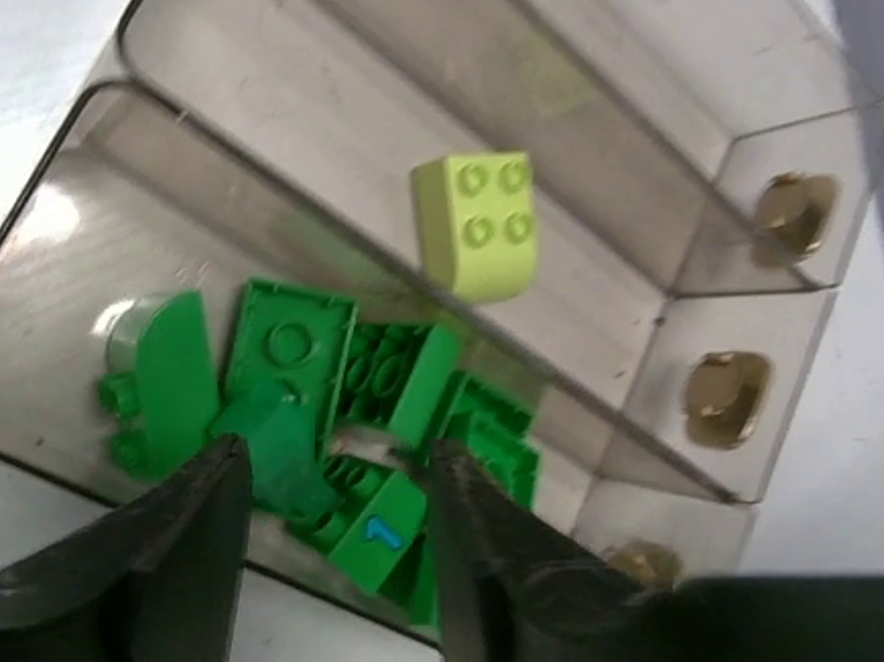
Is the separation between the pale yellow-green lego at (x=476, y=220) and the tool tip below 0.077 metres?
no
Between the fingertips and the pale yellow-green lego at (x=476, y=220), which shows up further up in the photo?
the pale yellow-green lego at (x=476, y=220)
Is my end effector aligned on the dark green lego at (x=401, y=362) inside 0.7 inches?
no
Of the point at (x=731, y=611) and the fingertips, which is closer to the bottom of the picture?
the point at (x=731, y=611)
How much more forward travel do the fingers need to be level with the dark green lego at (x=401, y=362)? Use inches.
2.2 inches
